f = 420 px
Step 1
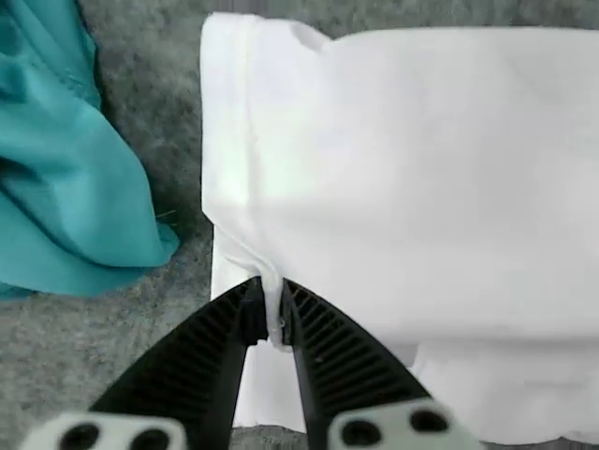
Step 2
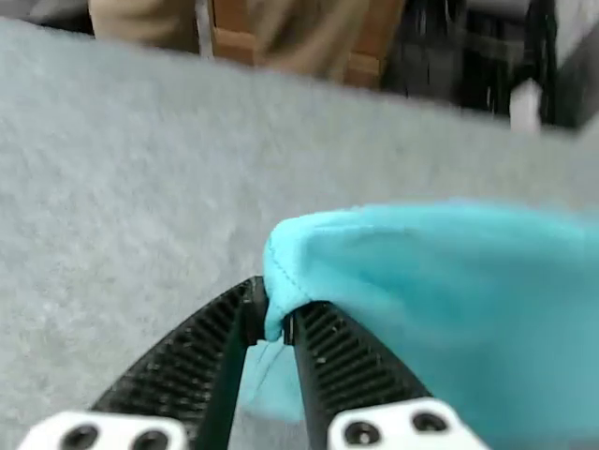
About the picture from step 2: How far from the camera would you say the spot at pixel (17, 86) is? ~55 centimetres.
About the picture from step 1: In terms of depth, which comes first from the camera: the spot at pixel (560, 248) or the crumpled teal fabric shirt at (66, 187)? The crumpled teal fabric shirt at (66, 187).
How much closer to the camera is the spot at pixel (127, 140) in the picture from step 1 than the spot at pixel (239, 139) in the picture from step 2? 33 centimetres.
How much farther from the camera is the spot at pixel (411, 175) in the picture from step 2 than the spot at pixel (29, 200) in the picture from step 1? 35 centimetres.
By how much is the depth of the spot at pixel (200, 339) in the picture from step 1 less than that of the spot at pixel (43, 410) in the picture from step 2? 26 centimetres.
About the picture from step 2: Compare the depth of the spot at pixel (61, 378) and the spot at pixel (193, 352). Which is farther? The spot at pixel (61, 378).
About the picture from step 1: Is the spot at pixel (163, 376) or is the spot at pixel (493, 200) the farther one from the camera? The spot at pixel (493, 200).
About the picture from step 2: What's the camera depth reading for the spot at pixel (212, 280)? ~41 centimetres.
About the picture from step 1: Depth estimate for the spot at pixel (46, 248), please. ~12 centimetres.
